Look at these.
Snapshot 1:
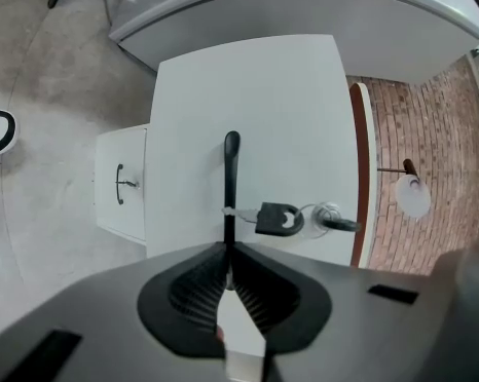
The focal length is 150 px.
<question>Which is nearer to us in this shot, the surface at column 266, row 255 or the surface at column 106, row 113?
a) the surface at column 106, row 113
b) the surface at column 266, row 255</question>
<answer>b</answer>
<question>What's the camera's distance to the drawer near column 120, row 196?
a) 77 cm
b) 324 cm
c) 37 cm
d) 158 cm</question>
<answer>c</answer>
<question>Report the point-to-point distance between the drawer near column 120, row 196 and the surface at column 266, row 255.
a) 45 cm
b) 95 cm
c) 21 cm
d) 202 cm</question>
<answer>a</answer>
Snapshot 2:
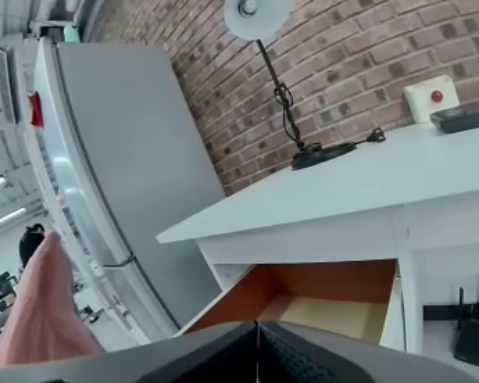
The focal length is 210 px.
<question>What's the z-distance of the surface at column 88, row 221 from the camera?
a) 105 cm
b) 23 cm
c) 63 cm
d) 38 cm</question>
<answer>c</answer>
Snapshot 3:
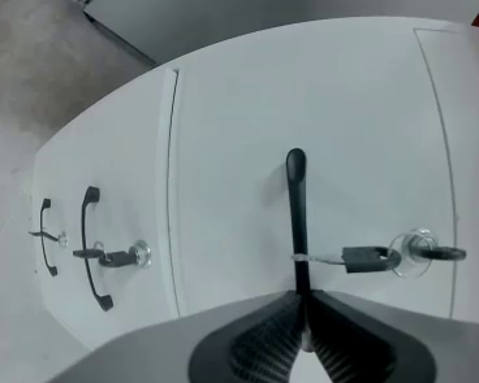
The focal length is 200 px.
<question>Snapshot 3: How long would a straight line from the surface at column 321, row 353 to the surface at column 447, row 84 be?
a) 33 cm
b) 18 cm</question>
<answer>b</answer>
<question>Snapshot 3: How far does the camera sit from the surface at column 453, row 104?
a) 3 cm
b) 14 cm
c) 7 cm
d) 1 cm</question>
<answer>c</answer>
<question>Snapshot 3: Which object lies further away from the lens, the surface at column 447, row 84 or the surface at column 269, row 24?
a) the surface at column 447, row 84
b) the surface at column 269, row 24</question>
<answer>b</answer>
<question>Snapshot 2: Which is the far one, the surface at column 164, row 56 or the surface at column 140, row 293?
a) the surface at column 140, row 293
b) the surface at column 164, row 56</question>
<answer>b</answer>
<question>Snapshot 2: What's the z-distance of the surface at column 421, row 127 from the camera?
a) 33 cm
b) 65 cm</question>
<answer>a</answer>
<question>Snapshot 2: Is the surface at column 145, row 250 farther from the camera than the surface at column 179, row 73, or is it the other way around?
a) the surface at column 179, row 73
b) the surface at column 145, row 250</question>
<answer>a</answer>
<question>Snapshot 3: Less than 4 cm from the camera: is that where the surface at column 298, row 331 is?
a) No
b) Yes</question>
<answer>a</answer>
